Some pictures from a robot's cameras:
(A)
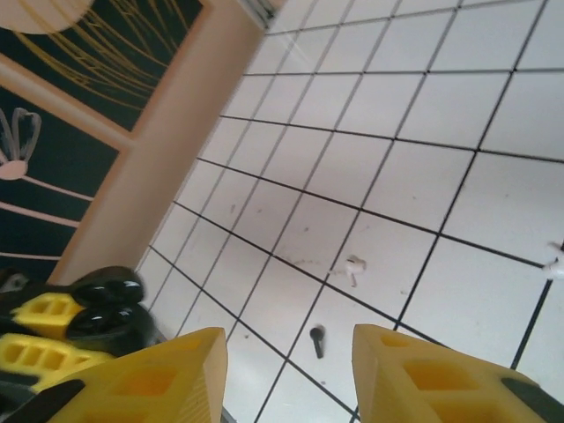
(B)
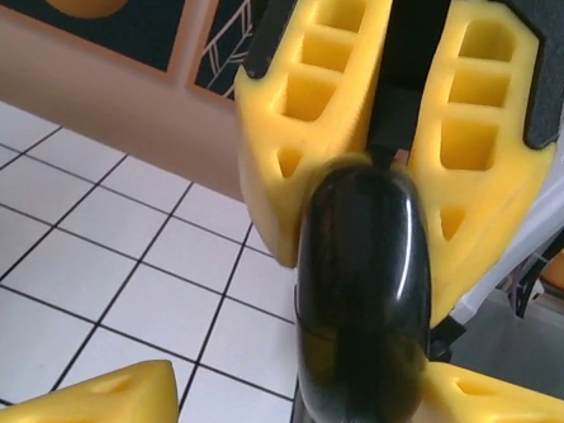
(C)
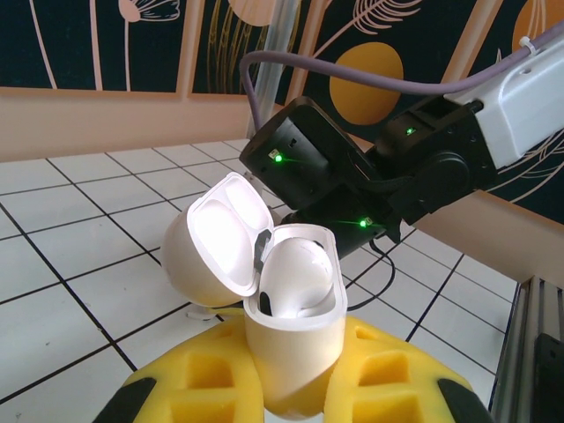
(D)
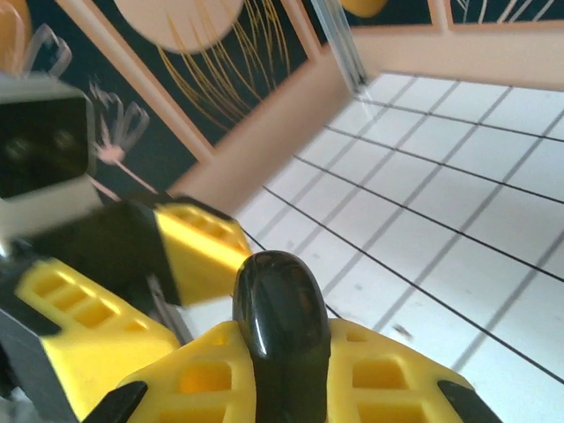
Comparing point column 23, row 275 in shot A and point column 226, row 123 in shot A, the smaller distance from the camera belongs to point column 23, row 275 in shot A.
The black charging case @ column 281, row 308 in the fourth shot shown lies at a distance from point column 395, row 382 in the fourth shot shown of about 2.7 centimetres.
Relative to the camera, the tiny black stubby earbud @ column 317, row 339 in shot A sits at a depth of 38.9 centimetres.
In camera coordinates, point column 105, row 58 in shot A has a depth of 62.8 centimetres.
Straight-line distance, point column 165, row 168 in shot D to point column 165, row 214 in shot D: 58.5 centimetres.
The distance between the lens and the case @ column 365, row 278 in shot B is 7.2 centimetres.
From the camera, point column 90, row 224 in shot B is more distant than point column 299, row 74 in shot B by 46.7 centimetres.
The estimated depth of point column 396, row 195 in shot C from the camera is 23.4 centimetres.
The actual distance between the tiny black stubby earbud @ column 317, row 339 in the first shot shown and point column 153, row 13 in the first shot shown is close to 65.8 centimetres.
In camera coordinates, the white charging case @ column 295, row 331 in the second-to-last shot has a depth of 6.2 centimetres.
